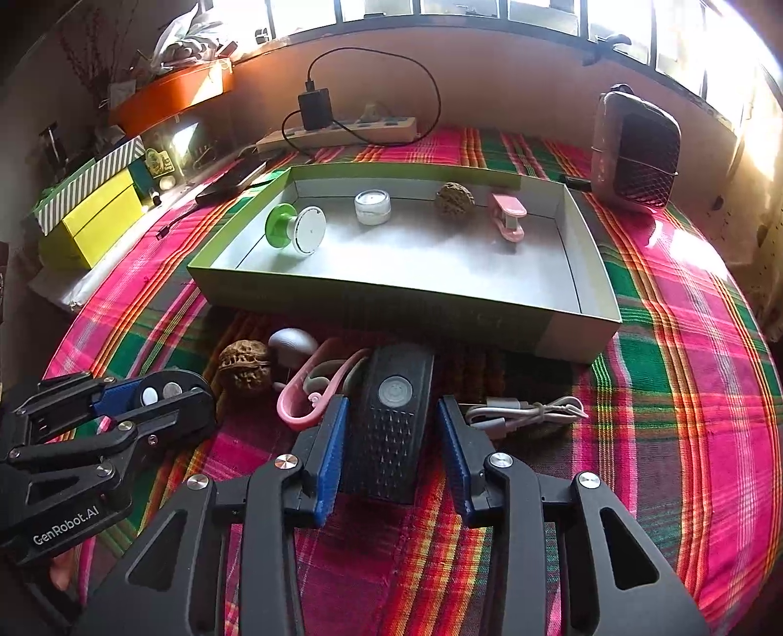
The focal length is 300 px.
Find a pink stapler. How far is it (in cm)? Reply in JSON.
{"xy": [509, 215], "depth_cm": 18.3}
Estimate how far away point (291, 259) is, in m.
0.202
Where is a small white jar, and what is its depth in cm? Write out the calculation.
Location: (373, 207)
Edge pixels: (354, 210), (390, 205)
Apparent size = √((390 - 354)² + (210 - 205)²) = 36 px
Actual size ≈ 2.7 cm
Distance = focal length · actual size / apparent size = 300 · 2.7 / 36 = 22.5 cm
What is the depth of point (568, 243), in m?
0.183
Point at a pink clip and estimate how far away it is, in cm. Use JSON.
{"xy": [313, 397], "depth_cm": 12.0}
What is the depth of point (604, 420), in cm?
11.4
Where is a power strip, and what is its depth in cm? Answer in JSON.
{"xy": [338, 132], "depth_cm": 36.8}
